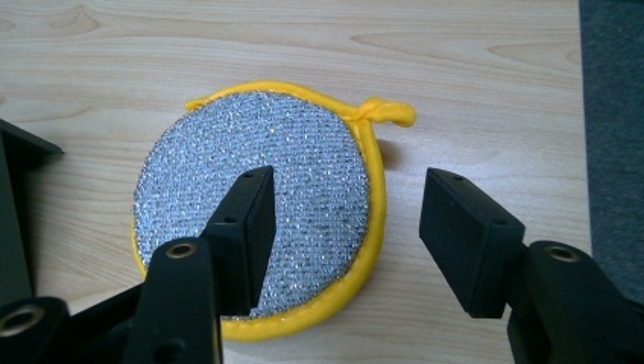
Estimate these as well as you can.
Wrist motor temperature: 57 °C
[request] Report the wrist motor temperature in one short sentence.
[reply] The wrist motor temperature is 57 °C.
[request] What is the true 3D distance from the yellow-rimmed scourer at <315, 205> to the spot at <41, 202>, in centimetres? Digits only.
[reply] 16.5
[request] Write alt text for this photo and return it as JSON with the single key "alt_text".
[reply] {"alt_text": "A round silvery scouring pad with a yellow rim lies on a pale wood-grain surface, with black gripper fingers in the foreground."}
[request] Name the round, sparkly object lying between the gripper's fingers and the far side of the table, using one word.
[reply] Scourer
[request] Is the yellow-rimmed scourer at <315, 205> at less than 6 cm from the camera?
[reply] No.
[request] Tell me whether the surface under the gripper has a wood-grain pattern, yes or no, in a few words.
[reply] Yes, it has wood grain.
